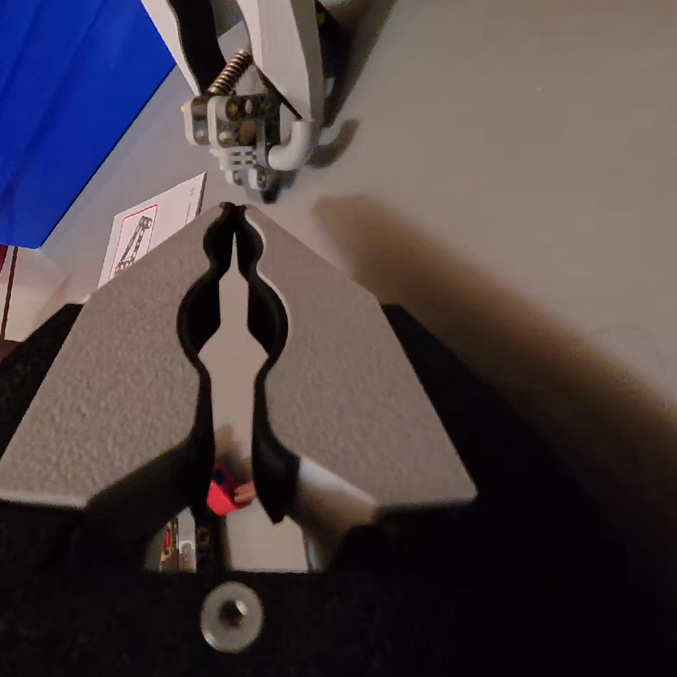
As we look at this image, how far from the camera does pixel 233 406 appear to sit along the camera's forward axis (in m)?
0.177

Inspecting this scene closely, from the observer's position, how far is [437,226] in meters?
0.131

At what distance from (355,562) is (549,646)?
19 mm

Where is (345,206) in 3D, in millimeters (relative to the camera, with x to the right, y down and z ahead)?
(1, -41, 154)

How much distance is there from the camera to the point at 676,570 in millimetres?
95

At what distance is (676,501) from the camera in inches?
3.78

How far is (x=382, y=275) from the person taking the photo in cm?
14.1

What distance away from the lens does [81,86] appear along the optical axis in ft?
0.835

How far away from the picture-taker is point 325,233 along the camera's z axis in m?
0.158

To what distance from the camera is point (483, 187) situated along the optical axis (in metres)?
0.124

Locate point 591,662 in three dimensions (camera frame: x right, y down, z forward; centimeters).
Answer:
(2.3, 3.0, 6.2)

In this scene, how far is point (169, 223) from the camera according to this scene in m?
0.231

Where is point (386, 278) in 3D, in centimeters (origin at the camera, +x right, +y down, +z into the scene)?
(1.1, -1.7, 13.9)

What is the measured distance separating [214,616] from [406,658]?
0.018 meters
